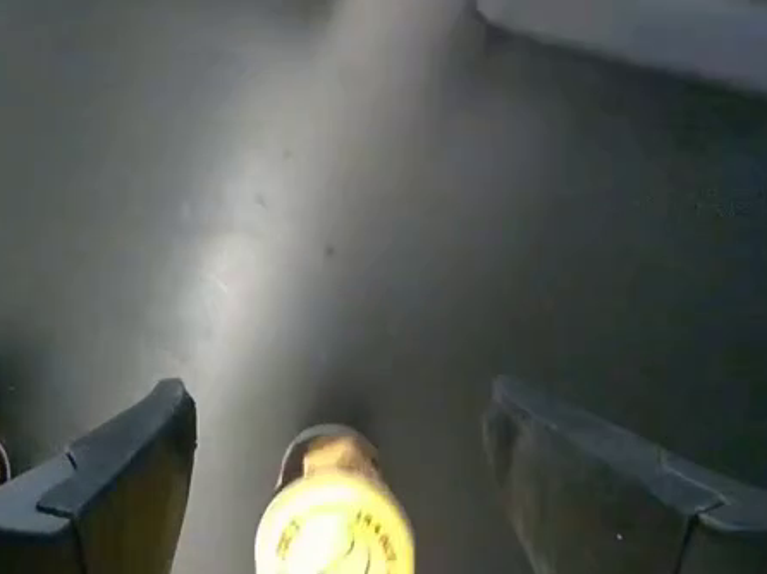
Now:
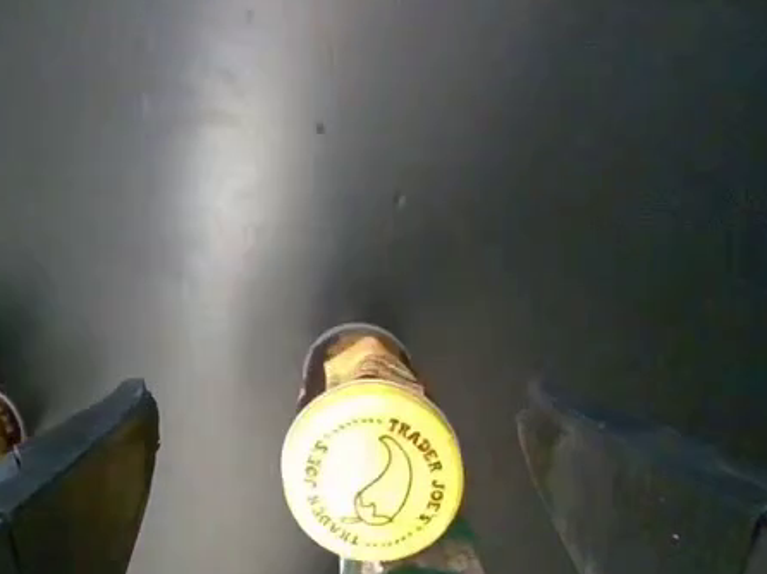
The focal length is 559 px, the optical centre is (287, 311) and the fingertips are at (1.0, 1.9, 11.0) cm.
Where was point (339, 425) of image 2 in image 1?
[311, 509]
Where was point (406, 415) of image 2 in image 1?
[371, 508]
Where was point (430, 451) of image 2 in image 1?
[388, 543]
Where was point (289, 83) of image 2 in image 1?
[310, 211]
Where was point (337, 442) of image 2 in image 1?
[308, 524]
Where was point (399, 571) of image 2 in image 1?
out of view
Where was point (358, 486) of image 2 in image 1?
[322, 566]
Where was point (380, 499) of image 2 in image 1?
out of view
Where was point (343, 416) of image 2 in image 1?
[315, 502]
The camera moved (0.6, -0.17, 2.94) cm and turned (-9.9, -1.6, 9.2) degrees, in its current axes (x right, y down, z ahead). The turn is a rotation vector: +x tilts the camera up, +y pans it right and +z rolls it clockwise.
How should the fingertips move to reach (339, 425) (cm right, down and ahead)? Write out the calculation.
Same point in image 1: (311, 509)
Lens distortion: small
Corrected for the turn = (311, 509) rotated by (9.9, 1.6, -9.2) degrees = (348, 399)
Parallax in y = 399 - 425 = -26 px
Pixels from centre = 399 - 311 = 88 px
Depth = (focal length · move down - pixels from centre · move ahead) / parallax = (559 · (-0.17) - 88 · 2.94) / (-26) = (-95.03 - 258.72) / (-26) = -353.75 / (-26) = 13.6 cm
Right of the camera = (x - centre x) · depth / focal length = (339 - 287) · 13.6 / 559 = 1.3 cm
Down from the camera = (y - centre y) · depth / focal length = (425 - 311) · 13.6 / 559 = 2.8 cm
Offset = (right, down, depth) - fingertips = (1.3, 2.8, 13.6) - (1.0, 1.9, 11.0) = (0.3, 0.9, 2.6) cm
Is that point where the fingertips would close? no
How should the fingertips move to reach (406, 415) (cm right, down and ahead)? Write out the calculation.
Same point in image 1: (371, 508)
Lens distortion: small
Corrected for the turn = (371, 508) rotated by (9.9, 1.6, -9.2) degrees = (405, 389)
Parallax in y = 389 - 415 = -26 px
Pixels from centre = 389 - 311 = 78 px
Depth = (focal length · move down - pixels from centre · move ahead) / parallax = (559 · (-0.17) - 78 · 2.94) / (-26) = (-95.03 - 229.32) / (-26) = -324.35 / (-26) = 12.5 cm
Right of the camera = (x - centre x) · depth / focal length = (406 - 287) · 12.5 / 559 = 2.7 cm
Down from the camera = (y - centre y) · depth / focal length = (415 - 311) · 12.5 / 559 = 2.3 cm
Offset = (right, down, depth) - fingertips = (2.7, 2.3, 12.5) - (1.0, 1.9, 11.0) = (1.7, 0.4, 1.5) cm
Is that point where the fingertips would close? maybe
